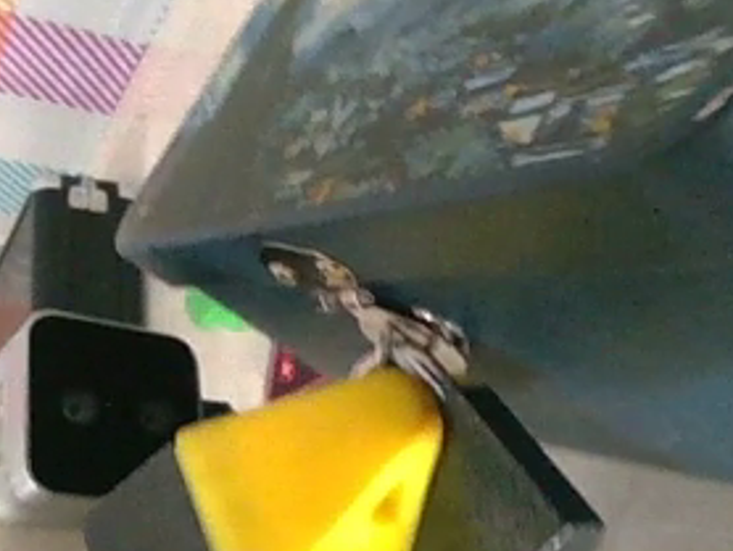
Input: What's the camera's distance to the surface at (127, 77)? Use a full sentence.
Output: The surface at (127, 77) has a depth from the camera of 29.1 inches.
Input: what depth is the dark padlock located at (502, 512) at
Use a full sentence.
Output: The photo places the dark padlock located at (502, 512) at a depth of 5.2 inches.
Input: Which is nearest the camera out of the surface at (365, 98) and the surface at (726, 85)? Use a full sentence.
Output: Between the surface at (365, 98) and the surface at (726, 85), the lens is nearest to the surface at (726, 85).
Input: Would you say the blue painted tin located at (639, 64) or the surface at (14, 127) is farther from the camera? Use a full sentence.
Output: Comparing the blue painted tin located at (639, 64) with the surface at (14, 127), the object at greater depth is the surface at (14, 127).
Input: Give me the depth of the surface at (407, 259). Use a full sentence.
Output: The surface at (407, 259) appears at a camera distance of 5.1 inches.
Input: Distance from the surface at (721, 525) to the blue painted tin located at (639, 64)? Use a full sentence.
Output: The straight-line distance between the blue painted tin located at (639, 64) and the surface at (721, 525) is 6.3 inches.
